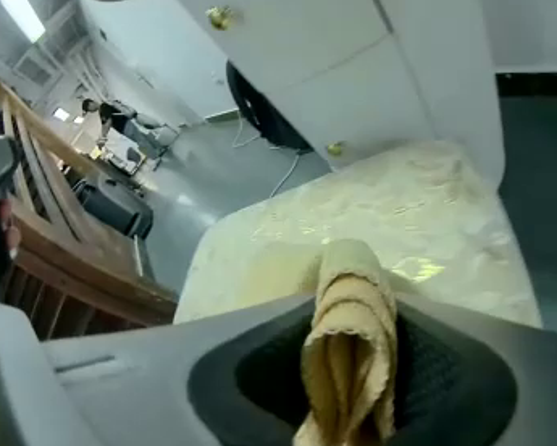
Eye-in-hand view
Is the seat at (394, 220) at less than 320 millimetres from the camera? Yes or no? Yes
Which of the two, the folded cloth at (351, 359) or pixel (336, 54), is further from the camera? Pixel (336, 54), by depth.
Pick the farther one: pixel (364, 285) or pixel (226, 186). Pixel (226, 186) lies farther out.
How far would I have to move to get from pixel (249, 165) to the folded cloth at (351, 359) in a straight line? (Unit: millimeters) It comes to 1427 millimetres.
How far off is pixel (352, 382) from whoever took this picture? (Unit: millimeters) 87 millimetres.
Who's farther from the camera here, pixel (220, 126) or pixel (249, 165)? Pixel (220, 126) is farther.
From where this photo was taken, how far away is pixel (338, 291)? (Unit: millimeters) That's 92 millimetres.
